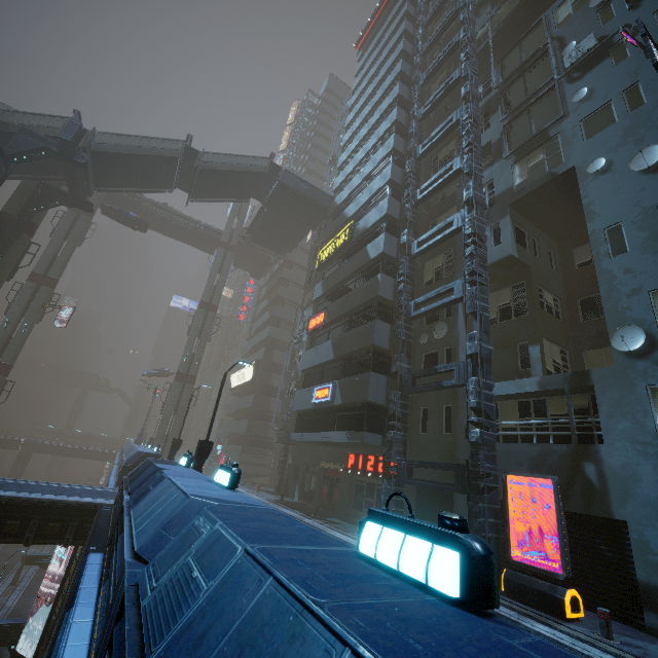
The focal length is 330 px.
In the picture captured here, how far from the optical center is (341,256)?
25.8 m

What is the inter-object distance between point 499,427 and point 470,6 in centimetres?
2799

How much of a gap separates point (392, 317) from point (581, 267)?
989 cm

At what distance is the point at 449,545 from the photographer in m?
2.34

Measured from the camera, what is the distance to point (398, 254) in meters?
20.5

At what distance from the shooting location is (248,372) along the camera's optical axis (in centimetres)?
4259

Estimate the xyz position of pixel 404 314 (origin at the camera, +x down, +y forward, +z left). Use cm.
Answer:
(-84, 1844, -423)

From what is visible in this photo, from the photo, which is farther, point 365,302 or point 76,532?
point 365,302

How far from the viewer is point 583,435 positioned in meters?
11.6

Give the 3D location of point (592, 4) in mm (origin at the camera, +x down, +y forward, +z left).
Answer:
(-15644, 15867, -12719)

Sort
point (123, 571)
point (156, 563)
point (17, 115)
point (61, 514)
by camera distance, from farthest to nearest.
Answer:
point (17, 115) → point (61, 514) → point (123, 571) → point (156, 563)

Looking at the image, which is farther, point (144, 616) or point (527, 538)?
point (527, 538)

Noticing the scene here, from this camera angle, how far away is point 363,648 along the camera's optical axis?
147 cm

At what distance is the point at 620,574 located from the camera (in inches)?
358

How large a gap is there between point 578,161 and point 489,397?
1083 cm

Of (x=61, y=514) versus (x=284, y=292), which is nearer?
(x=61, y=514)

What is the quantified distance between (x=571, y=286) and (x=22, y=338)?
4327cm

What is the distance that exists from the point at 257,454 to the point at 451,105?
38745 mm

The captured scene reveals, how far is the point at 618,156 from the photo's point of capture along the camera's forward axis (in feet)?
41.5

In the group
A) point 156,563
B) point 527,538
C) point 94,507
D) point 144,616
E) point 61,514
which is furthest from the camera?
point 94,507

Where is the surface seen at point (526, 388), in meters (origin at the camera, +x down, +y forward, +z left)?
(2.31, 12.84, -7.72)

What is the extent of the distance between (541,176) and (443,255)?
5.93m

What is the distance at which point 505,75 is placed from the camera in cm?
2014
